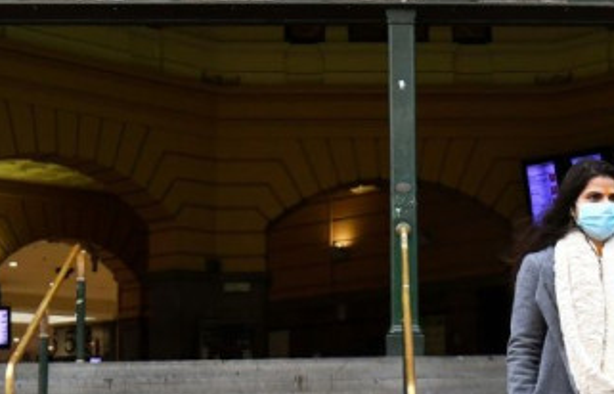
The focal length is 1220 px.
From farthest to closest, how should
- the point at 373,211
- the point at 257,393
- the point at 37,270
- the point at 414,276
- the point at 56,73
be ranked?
the point at 37,270 > the point at 373,211 > the point at 56,73 > the point at 414,276 > the point at 257,393

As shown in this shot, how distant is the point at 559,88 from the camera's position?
22072mm

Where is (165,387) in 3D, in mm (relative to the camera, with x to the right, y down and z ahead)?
(-1246, 1679, 10797)

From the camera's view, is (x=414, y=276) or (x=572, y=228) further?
(x=414, y=276)

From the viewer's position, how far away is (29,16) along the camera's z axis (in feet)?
44.4

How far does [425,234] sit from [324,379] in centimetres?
1349

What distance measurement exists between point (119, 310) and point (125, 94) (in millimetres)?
6214

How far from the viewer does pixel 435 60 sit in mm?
22369

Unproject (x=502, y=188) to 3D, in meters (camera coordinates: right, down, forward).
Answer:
(3.53, -0.16, 22.03)

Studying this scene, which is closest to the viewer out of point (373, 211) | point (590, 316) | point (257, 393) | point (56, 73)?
point (590, 316)

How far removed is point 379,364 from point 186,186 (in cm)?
1118

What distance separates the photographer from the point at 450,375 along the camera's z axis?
1093 centimetres

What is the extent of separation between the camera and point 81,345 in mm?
12251

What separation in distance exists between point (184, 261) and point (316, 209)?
511 centimetres

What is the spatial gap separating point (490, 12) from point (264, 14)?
2.42 m

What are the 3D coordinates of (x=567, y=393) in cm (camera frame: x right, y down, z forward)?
(90, 68, 417)

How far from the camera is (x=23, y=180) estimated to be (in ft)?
83.7

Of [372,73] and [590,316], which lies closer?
[590,316]

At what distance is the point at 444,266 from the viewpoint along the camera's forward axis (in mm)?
23805

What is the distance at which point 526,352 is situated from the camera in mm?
4315

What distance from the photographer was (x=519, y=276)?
440 cm

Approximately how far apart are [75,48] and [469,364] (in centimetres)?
1227

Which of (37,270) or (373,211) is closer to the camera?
(373,211)
